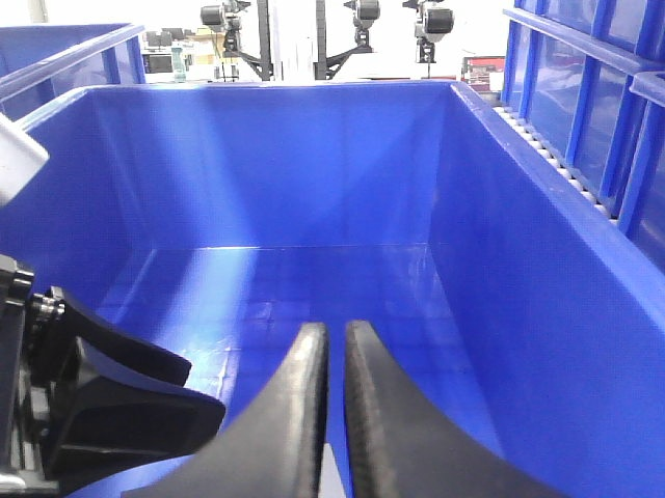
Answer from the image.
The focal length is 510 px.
Operator: State how much farther from the camera pixel x=281, y=154 is than pixel x=16, y=188. Use a full sentence.
Robot: Pixel x=281, y=154 sits deeper in the scene than pixel x=16, y=188, by 304 mm.
Operator: 300 mm — is pixel x=138, y=434 closer than that to the camera? Reply YES or NO.
Robot: YES
Operator: Of the two, pixel x=156, y=178 and pixel x=408, y=346, which is closest to the camera? Use a full sentence.
Robot: Between pixel x=156, y=178 and pixel x=408, y=346, the one that comes first in depth is pixel x=408, y=346.
